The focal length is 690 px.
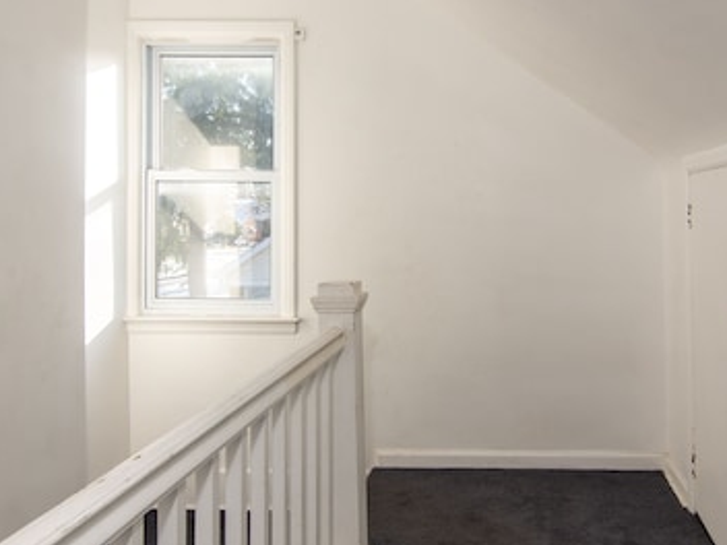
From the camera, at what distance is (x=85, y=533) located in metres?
0.78

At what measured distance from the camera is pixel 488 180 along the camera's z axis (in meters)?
3.25

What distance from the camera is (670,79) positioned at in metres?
2.03

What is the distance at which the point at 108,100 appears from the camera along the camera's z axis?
2.90 meters

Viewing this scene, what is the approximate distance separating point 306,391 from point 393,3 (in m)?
2.07

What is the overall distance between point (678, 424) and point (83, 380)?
2.46 metres

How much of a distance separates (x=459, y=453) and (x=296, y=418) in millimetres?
1673

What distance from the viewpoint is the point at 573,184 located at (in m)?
3.25

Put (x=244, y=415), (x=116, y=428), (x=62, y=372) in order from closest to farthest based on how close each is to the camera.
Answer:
(x=244, y=415) < (x=62, y=372) < (x=116, y=428)

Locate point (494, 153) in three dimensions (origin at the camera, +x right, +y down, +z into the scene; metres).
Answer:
(0.58, -0.54, 3.25)

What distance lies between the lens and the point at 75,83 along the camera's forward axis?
2187 millimetres

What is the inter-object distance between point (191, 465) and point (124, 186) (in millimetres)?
2220

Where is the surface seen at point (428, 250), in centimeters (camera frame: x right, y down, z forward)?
(29, -10, 325)

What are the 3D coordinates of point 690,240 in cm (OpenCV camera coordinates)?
(126, -12, 285)

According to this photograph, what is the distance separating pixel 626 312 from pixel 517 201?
2.31 ft

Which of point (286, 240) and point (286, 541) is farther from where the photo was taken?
point (286, 240)

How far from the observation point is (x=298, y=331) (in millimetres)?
3180

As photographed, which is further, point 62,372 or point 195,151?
point 195,151

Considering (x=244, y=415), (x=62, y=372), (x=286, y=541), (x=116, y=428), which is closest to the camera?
(x=244, y=415)

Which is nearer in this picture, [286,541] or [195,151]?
[286,541]

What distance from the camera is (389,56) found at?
323 centimetres

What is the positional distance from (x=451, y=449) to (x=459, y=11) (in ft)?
6.35

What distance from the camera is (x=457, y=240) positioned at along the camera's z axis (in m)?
3.26
